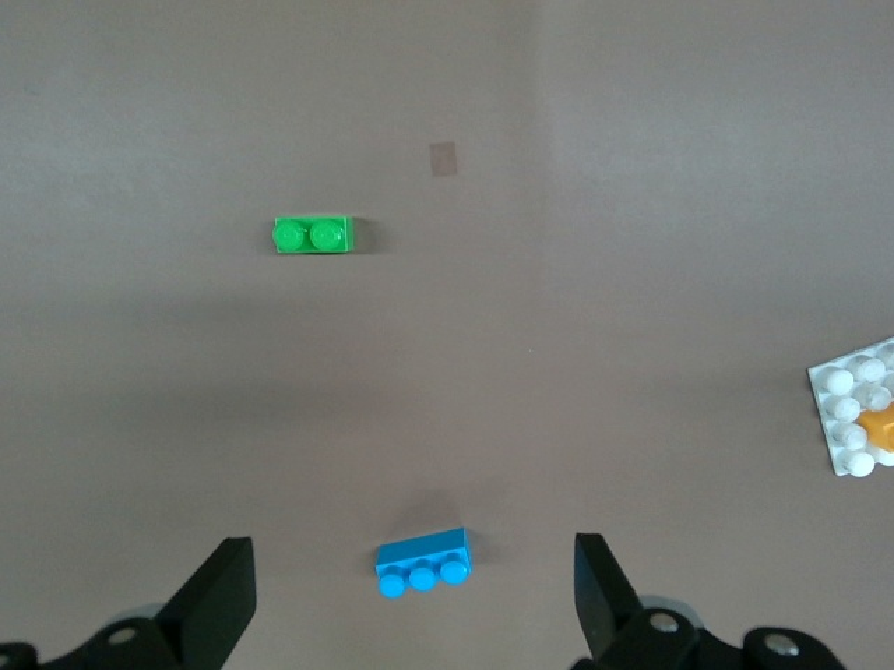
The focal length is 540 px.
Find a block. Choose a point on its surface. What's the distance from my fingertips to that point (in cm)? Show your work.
Where the fingertips would meet: pixel (417, 545), depth ≈ 16.4 cm
Block: pixel (423, 561), depth ≈ 54.8 cm
Forward = object depth - fingertip depth = 54.8 - 16.4 = 38.4 cm
Right of the fingertips ≈ -1.7 cm
Down from the fingertips ≈ 16.2 cm
Total distance = sqrt(forward^2 + right^2 + down^2) = sqrt(38.4^2 + (-1.7)^2 + 16.2^2) = 41.7 cm
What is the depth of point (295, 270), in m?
0.52
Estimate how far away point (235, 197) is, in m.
0.51
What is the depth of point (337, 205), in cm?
51.2
